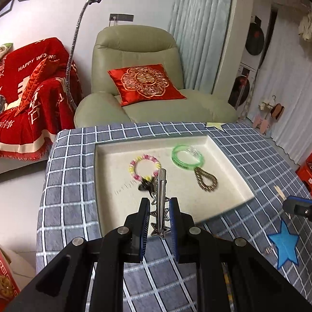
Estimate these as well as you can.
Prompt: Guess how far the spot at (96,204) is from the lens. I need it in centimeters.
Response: 19.5 centimeters

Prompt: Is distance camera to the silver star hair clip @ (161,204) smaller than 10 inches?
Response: yes

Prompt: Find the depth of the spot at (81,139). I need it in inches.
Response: 14.0 inches

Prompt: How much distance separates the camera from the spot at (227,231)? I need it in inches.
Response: 8.6 inches

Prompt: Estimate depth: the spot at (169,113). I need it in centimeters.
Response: 73.7 centimeters

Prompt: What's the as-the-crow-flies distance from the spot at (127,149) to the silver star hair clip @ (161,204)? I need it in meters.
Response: 0.227 meters

